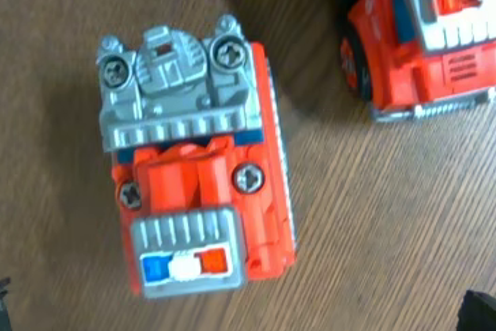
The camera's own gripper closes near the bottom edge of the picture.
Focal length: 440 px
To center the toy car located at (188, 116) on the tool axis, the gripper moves 0.011 m left and 0.023 m up.
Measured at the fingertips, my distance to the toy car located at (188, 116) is 0.071 m.
